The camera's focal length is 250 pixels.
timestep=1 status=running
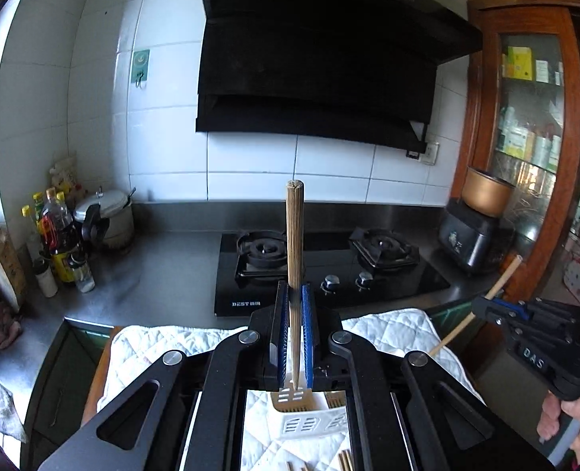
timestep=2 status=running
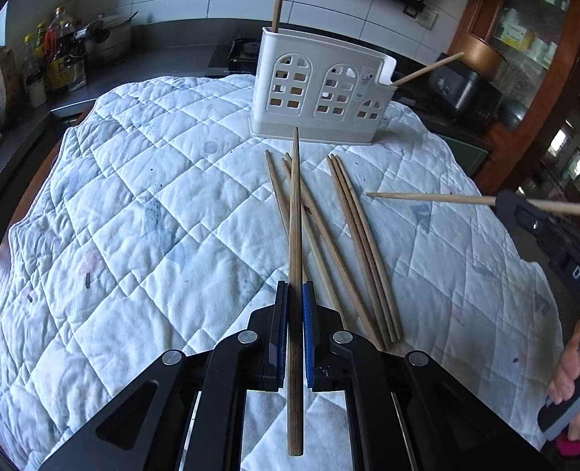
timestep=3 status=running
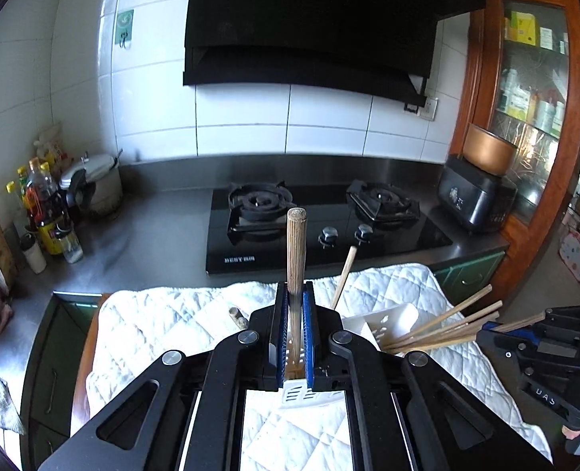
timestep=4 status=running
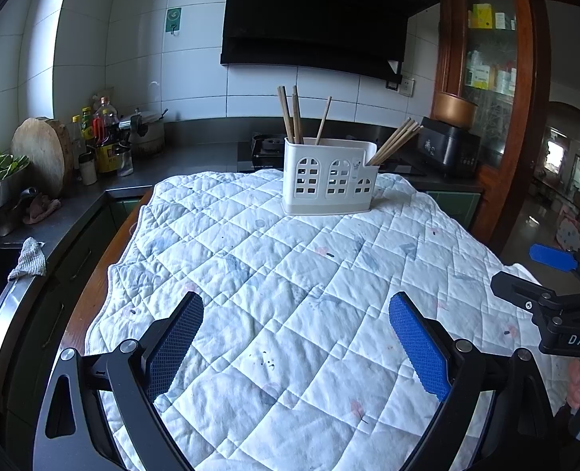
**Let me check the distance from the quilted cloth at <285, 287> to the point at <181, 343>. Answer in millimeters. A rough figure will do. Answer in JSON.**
{"answer_mm": 239}

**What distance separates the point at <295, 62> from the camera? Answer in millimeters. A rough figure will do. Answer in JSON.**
{"answer_mm": 900}

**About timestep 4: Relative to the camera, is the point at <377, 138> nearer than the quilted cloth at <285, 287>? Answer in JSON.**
{"answer": false}

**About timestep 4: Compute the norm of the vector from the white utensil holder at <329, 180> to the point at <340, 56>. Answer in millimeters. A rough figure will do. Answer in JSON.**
{"answer_mm": 867}

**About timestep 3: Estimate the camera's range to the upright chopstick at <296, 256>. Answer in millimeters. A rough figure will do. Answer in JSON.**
{"answer_mm": 108}

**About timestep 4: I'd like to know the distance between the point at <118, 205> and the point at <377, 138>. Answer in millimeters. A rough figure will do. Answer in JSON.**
{"answer_mm": 1262}

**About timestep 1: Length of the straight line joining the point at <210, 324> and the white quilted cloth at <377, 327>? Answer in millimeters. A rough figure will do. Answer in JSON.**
{"answer_mm": 387}

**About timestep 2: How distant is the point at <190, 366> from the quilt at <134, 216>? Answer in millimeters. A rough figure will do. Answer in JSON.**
{"answer_mm": 183}

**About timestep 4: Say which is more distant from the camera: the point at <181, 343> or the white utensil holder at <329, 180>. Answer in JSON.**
{"answer": "white utensil holder at <329, 180>"}

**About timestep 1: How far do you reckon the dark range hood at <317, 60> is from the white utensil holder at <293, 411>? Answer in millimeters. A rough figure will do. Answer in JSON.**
{"answer_mm": 870}

